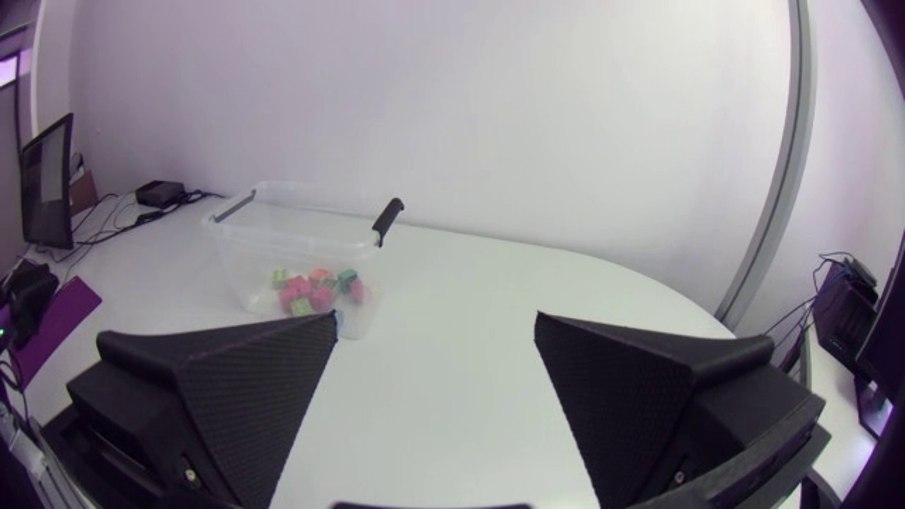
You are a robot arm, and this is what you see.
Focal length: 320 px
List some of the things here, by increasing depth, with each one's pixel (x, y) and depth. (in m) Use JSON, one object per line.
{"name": "clear plastic bin", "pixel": [286, 249], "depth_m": 0.359}
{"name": "small colorful block", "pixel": [357, 289], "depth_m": 0.397}
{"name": "small colorful block", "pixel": [279, 276], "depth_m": 0.411}
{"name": "small colorful block", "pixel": [321, 299], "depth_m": 0.421}
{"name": "small colorful block", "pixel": [300, 307], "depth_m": 0.441}

